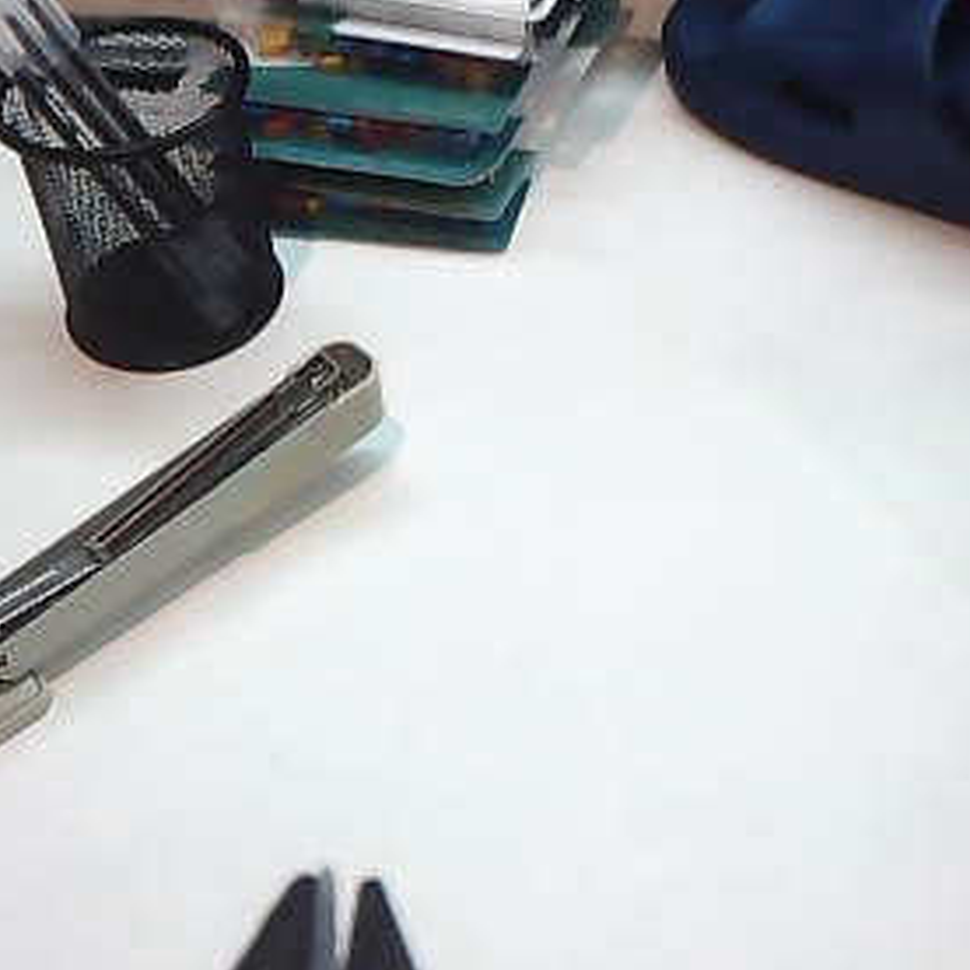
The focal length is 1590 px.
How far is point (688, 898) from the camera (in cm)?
41.0
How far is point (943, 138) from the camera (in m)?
0.590
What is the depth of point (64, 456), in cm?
55.4
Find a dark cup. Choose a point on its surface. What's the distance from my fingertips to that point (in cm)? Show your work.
Where the fingertips would meet: pixel (337, 919), depth ≈ 9.6 cm
Dark cup: pixel (159, 225), depth ≈ 56.1 cm
Ahead = object depth - fingertip depth = 56.1 - 9.6 = 46.5 cm
Right of the fingertips ≈ -10.6 cm
Down from the fingertips ≈ -6.3 cm
Straight-line distance = √(ahead² + right² + down²) = √(46.5² + (-10.6)² + (-6.3)²) = 48.1 cm
